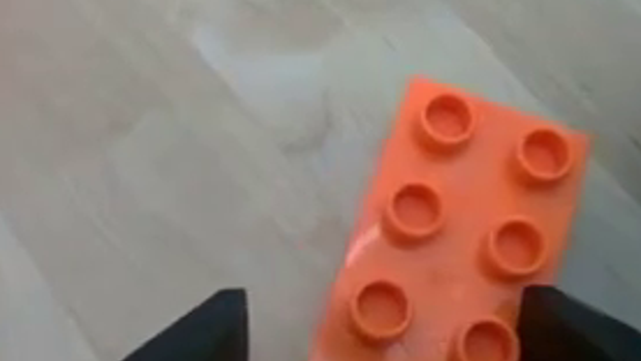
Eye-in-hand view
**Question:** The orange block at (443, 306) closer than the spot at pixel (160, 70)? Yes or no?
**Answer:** Yes

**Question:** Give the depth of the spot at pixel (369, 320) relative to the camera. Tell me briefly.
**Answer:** Roughly 10.3 centimeters from the viewpoint.

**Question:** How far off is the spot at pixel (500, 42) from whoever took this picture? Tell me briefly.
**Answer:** 14.2 centimeters from the camera.

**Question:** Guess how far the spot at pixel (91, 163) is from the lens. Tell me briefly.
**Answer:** 13.0 centimeters, roughly.

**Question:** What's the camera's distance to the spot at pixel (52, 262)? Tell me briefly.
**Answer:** Looks like 12.4 centimeters.

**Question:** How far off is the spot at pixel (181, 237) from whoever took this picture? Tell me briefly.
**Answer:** I'd estimate 12.7 centimeters.

